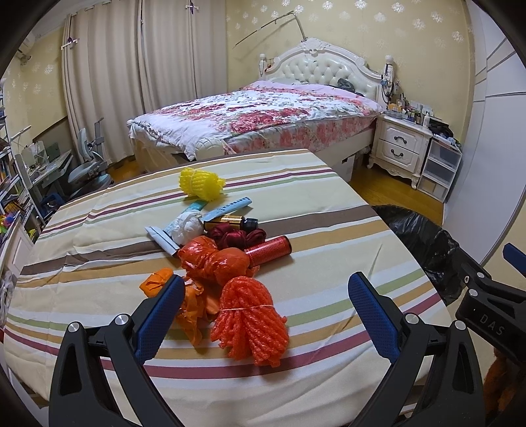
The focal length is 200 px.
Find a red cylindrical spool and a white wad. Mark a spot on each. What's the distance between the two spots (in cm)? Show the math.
Red cylindrical spool: at (270, 251), depth ≈ 21.6 cm
White wad: at (187, 227), depth ≈ 23.3 cm
Gap across the image ≈ 10.3 cm
Depth gap = 23.3 − 21.6 = 1.7 cm
Total distance = √(gap across the image² + depth gap²) = √(10.3² + 1.7²) = 10.4 cm
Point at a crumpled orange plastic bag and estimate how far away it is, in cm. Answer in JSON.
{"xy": [214, 261], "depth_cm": 17.5}
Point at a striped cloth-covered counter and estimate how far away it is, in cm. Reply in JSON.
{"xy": [329, 197], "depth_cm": 31.8}
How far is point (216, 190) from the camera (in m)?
0.316
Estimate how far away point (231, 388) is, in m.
0.124
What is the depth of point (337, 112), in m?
1.039
